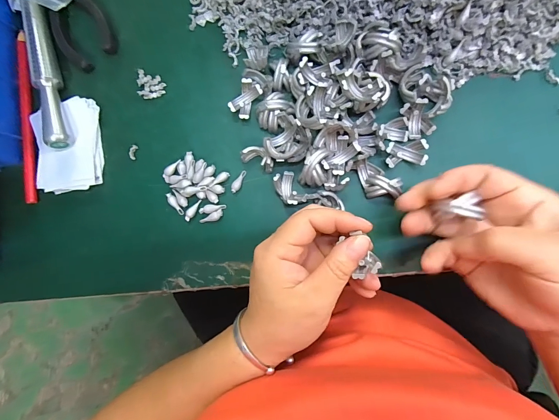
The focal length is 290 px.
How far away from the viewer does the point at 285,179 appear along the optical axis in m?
0.252

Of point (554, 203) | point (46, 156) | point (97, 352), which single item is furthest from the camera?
point (97, 352)

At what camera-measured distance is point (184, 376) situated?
225mm

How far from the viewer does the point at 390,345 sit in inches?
9.40

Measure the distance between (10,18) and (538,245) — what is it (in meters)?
0.459

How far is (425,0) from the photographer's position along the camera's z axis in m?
0.227

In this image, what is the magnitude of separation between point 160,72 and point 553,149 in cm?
33.9

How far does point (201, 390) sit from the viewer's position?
217mm

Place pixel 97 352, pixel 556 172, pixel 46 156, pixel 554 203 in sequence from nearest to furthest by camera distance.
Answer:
pixel 554 203, pixel 556 172, pixel 46 156, pixel 97 352

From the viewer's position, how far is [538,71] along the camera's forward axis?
0.789 ft

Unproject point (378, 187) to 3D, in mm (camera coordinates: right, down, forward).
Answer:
(79, -18, 238)

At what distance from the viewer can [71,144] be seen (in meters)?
0.261

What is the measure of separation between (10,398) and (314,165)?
1.708 metres

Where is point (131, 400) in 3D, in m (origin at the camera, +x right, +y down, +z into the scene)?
(-0.119, 0.152, 0.234)

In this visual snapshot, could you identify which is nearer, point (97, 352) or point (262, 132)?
point (262, 132)

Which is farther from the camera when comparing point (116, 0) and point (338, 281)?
point (116, 0)

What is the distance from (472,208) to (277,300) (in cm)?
14.0

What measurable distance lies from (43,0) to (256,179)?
0.250 meters

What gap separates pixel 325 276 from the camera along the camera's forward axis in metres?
0.191

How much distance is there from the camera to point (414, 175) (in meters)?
0.247

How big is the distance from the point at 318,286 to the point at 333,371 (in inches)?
2.78

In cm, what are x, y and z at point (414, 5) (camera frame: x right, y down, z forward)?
(10.4, -15.7, 22.7)

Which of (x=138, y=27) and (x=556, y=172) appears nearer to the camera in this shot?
(x=556, y=172)
